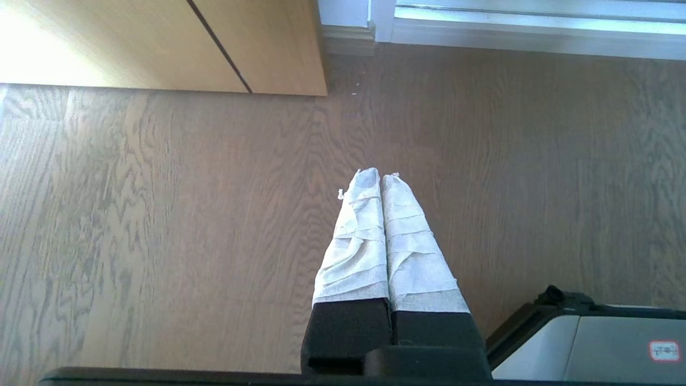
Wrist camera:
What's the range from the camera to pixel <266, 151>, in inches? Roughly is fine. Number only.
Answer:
28
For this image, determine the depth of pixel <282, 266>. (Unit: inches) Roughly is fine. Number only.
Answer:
27
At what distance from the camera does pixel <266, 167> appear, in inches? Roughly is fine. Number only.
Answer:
28
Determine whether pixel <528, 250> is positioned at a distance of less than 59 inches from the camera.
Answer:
Yes
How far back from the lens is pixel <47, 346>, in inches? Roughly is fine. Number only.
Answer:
26
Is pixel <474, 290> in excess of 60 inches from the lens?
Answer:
No
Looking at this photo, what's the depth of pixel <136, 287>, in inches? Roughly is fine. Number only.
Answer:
27
